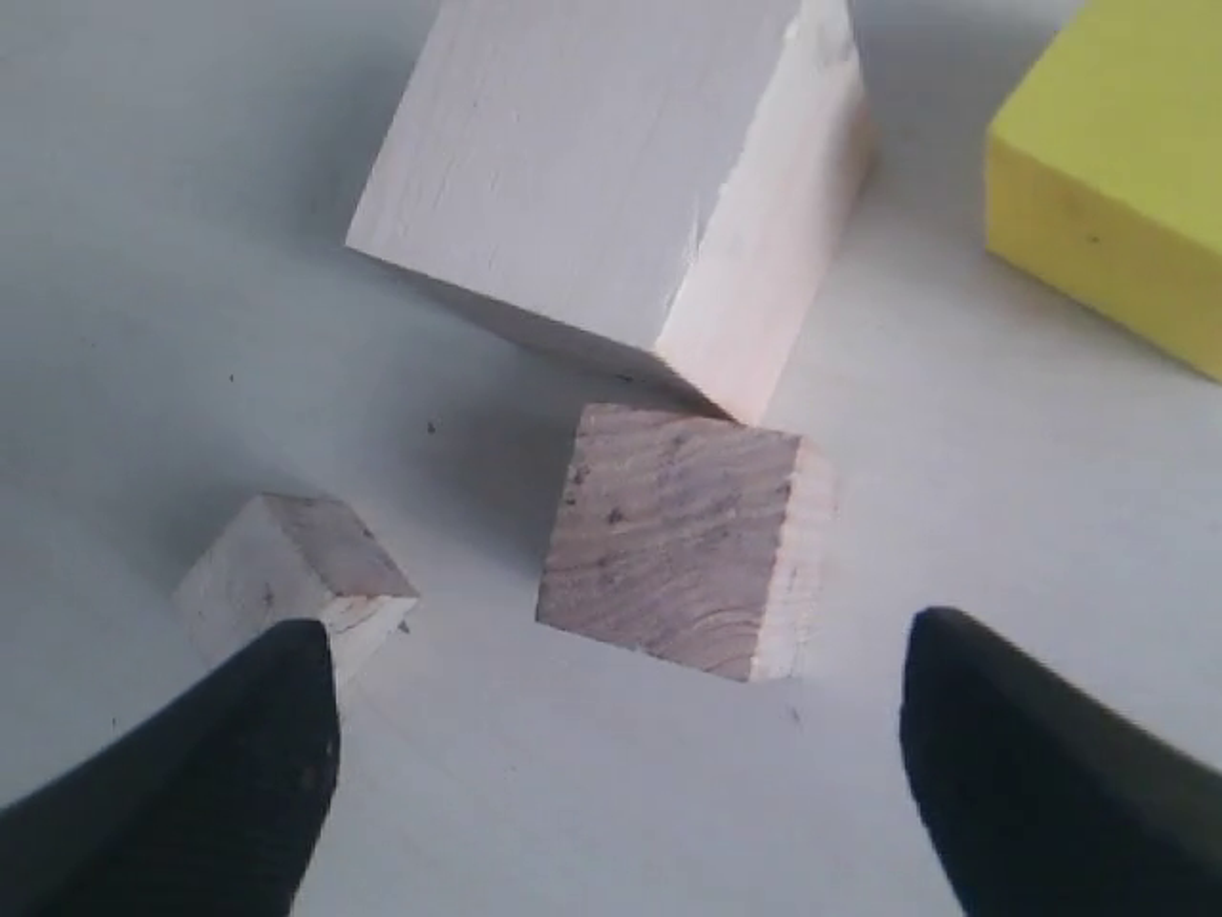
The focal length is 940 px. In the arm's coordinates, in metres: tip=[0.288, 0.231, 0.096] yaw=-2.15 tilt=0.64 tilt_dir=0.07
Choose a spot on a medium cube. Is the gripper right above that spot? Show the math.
Medium cube: pixel (678, 537)
Spot straight below the gripper: (751, 642)
Offset right in the picture ≈ -0.015 m
Offset up in the picture ≈ 0.020 m
Picture right, in the arm's axes = (cos(yaw), sin(yaw)) = (cos(-2.15), sin(-2.15)) = (-0.547, -0.837)
Picture up, in the arm's axes = (-sin(yaw), cos(yaw)) = (0.837, -0.547)
Move = offset right × picture right + offset up × picture up = -0.015 × (-0.547, -0.837) + 0.020 × (0.837, -0.547) = (0.025, 0.002) m
Target = tip + move = (0.288, 0.231) + (0.025, 0.002) = (0.313, 0.233) m
Distance to move = √(0.025² + 0.002²) = 0.025 m
Lined up (within 0.02 m)? 0.025 ≥ 0.02, so no
